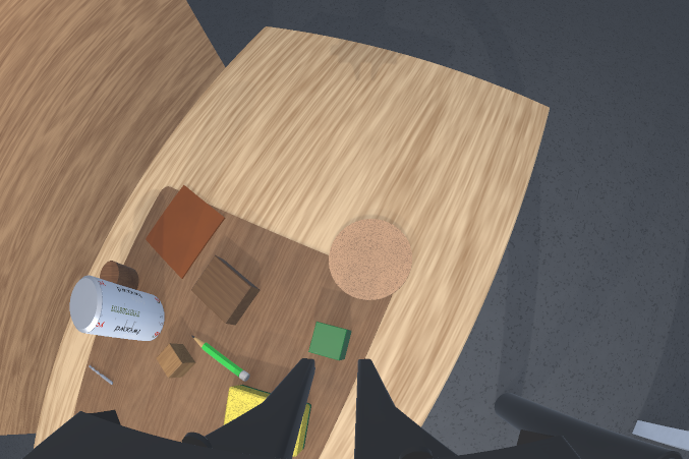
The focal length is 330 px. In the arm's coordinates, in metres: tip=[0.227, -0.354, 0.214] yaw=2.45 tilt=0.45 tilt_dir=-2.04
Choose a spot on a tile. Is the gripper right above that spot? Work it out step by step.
Tile: at (184, 230)
Spot straight below the gripper: (382, 350)
Gap right in the image ≈ -0.271 m
Gap up in the image ≈ 0.151 m
Image right, in the arm's axes = (cos(yaw), sin(yaw)) = (cos(2.45), sin(2.45)) = (-0.770, 0.638)
Image up, in the arm's axes = (-sin(yaw), cos(yaw)) = (-0.638, -0.770)
Move = gap right × image right + gap up × image up = -0.271 × (-0.770, 0.638) + 0.151 × (-0.638, -0.770) = (0.112, -0.289) m
Goal = tip + move = (0.227, -0.354) + (0.112, -0.289) = (0.339, -0.643) m
Distance to move = √(0.112² + (-0.289)²) = 0.310 m
Lined up (within 0.02 m)? 0.310 ≥ 0.02, so no
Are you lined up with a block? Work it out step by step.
Block: at (330, 341)
Spot straight below the gripper: (382, 350)
Gap right in the image ≈ -0.051 m
Gap up in the image ≈ 0.010 m
Image right, in the arm's axes = (cos(yaw), sin(yaw)) = (cos(2.45), sin(2.45)) = (-0.770, 0.638)
Image up, in the arm's axes = (-sin(yaw), cos(yaw)) = (-0.638, -0.770)
Move = gap right × image right + gap up × image up = -0.051 × (-0.770, 0.638) + 0.010 × (-0.638, -0.770) = (0.033, -0.040) m
Goal = tip + move = (0.227, -0.354) + (0.033, -0.040) = (0.260, -0.394) m
Distance to move = √(0.033² + (-0.040)²) = 0.052 m
Lined up (within 0.02 m)? 0.052 ≥ 0.02, so no
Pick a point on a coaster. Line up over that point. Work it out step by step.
Coaster: at (370, 260)
Spot straight below the gripper: (382, 350)
Gap right in the image ≈ -0.011 m
Gap up in the image ≈ 0.101 m
Image right, in the arm's axes = (cos(yaw), sin(yaw)) = (cos(2.45), sin(2.45)) = (-0.770, 0.638)
Image up, in the arm's axes = (-sin(yaw), cos(yaw)) = (-0.638, -0.770)
Move = gap right × image right + gap up × image up = -0.011 × (-0.770, 0.638) + 0.101 × (-0.638, -0.770) = (-0.056, -0.085) m
Goal = tip + move = (0.227, -0.354) + (-0.056, -0.085) = (0.171, -0.439) m
Distance to move = √((-0.056)² + (-0.085)²) = 0.102 m
Lined up already (within 0.02 m)? 0.102 ≥ 0.02, so no
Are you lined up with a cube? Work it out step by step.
Cube: at (175, 360)
Spot straight below the gripper: (382, 350)
Gap right in the image ≈ -0.243 m
Gap up in the image ≈ -0.025 m
Image right, in the arm's axes = (cos(yaw), sin(yaw)) = (cos(2.45), sin(2.45)) = (-0.770, 0.638)
Image up, in the arm's axes = (-sin(yaw), cos(yaw)) = (-0.638, -0.770)
Move = gap right × image right + gap up × image up = -0.243 × (-0.770, 0.638) + (-0.025) × (-0.638, -0.770) = (0.203, -0.136) m
Goal = tip + move = (0.227, -0.354) + (0.203, -0.136) = (0.430, -0.490) m
Distance to move = √(0.203² + (-0.136)²) = 0.244 m
Lined up (within 0.02 m)? 0.244 ≥ 0.02, so no
